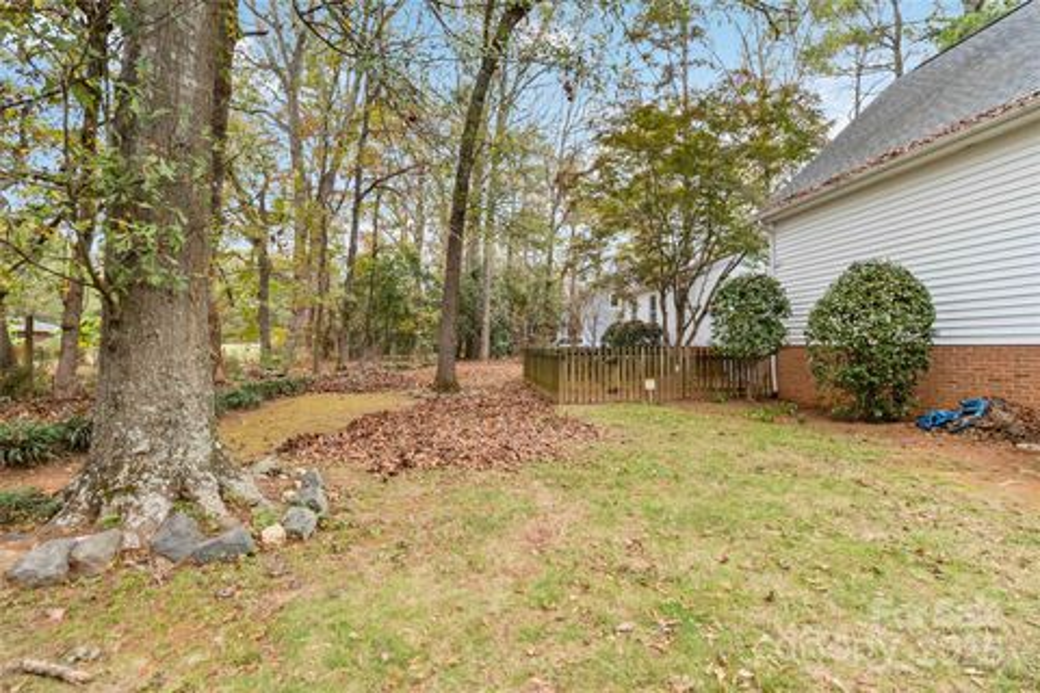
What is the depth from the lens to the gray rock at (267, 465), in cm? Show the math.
Opposite edges: (248, 470), (280, 461)
True size across the view: about 29.1 cm
Apparent size = sqrt((280 - 248)^2 + (470 - 461)^2) = 33 px
Focal length: about 520 px
Depth = focal length * true size / apparent size = 520 * 29.1 / 33 = 458.5 cm
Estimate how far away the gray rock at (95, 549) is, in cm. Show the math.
Opposite edges: (70, 551), (119, 551)
True size across the view: about 28.0 cm
Apparent size = 119 - 70 = 49 px
Depth = focal length * true size / apparent size = 520 * 28.0 / 49 = 297.1 cm
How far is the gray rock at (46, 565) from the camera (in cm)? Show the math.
Opposite edges: (7, 572), (70, 559)
True size across the view: about 35.2 cm
Apparent size = sqrt((70 - 7)^2 + (572 - 559)^2) = 64 px
Depth = focal length * true size / apparent size = 520 * 35.2 / 64 = 286.0 cm
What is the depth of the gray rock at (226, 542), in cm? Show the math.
Opposite edges: (190, 558), (253, 537)
True size across the view: about 40.1 cm
Apparent size = sqrt((253 - 190)^2 + (558 - 537)^2) = 66 px
Depth = focal length * true size / apparent size = 520 * 40.1 / 66 = 315.9 cm
